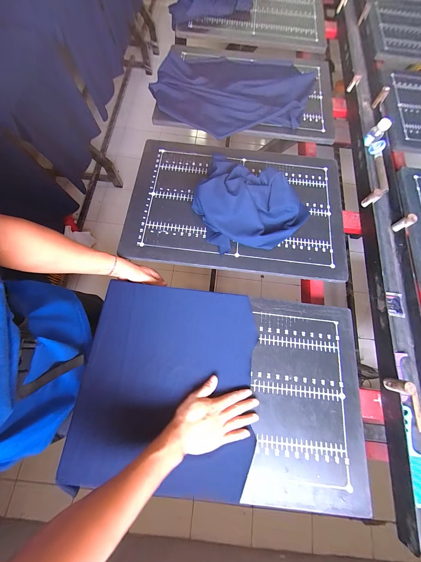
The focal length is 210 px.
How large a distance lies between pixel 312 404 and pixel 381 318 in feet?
0.85

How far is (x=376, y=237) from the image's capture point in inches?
22.34

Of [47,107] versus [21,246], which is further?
[47,107]

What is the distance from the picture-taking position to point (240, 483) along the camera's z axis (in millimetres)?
392

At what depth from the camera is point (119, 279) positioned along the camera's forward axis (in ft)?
1.72

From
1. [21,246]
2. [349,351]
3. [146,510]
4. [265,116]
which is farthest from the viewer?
[146,510]

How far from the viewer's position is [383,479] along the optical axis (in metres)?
1.21

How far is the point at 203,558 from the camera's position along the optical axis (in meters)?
0.91

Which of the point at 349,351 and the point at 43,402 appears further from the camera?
the point at 349,351

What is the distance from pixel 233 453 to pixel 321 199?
2.203ft

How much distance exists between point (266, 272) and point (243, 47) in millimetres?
1029

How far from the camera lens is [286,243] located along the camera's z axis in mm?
548

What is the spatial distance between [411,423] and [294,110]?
0.89 metres

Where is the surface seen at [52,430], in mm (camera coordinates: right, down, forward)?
(-332, 314, 432)

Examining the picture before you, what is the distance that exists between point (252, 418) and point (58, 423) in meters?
0.41

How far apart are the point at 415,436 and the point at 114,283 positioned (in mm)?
757

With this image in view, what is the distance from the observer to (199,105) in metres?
0.70

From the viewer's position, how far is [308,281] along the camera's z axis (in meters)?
0.54

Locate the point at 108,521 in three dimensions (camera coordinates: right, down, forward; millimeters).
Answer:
(-131, 311, 266)

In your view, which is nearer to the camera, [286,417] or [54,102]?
[286,417]

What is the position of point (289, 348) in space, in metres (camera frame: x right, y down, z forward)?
(0.182, 0.157, 0.475)

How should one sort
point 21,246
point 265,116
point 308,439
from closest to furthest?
1. point 21,246
2. point 308,439
3. point 265,116

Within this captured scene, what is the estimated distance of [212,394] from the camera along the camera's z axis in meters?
0.43
